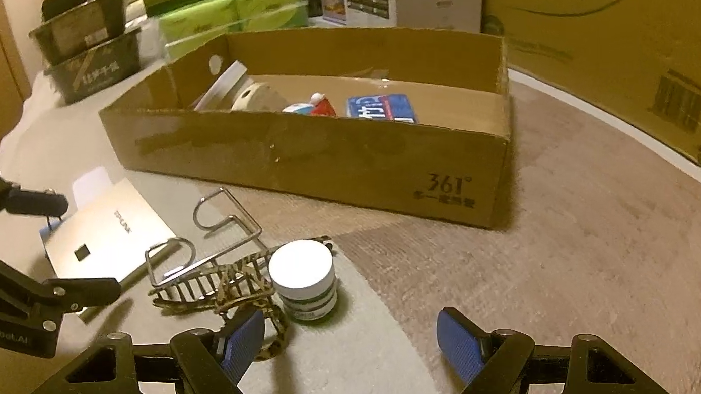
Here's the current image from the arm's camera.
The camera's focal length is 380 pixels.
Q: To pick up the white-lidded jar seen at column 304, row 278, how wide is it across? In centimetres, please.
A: I'd say 2.9 centimetres.
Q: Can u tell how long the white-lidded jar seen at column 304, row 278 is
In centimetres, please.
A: My estimate is 4.1 centimetres.
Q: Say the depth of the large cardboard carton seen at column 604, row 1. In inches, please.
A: It's 10.5 inches away.
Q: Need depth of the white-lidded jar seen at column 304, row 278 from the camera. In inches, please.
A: 6.7 inches or so.
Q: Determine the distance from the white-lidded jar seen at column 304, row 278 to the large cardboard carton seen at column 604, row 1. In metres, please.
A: About 0.387 metres apart.
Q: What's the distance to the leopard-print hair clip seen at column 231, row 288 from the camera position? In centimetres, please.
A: It's 18.4 centimetres away.
